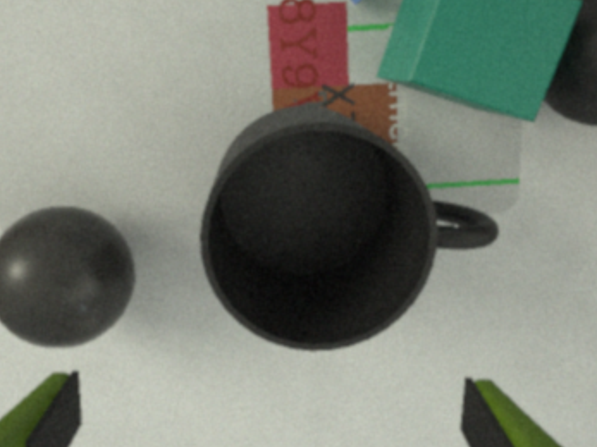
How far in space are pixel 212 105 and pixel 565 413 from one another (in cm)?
26.3

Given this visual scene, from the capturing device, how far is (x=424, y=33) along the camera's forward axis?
0.785 feet

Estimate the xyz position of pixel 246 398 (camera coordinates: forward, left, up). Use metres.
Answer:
(0.349, 0.029, -0.097)

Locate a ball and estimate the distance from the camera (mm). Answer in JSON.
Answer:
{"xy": [61, 277], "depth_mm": 259}

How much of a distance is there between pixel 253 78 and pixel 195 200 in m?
0.069

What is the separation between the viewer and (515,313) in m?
0.347

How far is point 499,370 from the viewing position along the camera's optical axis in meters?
0.355

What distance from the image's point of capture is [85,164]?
31.0 centimetres

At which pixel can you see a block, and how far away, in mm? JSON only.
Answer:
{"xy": [479, 38], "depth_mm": 240}

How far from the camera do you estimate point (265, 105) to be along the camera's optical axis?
30.9 cm

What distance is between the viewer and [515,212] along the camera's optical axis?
332 mm

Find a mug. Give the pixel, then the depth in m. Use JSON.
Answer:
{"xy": [324, 231], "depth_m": 0.323}

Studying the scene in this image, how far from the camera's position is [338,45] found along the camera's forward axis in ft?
0.996

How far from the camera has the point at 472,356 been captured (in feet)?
1.154

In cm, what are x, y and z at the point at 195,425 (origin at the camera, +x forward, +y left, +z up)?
(35.2, 5.9, -11.3)
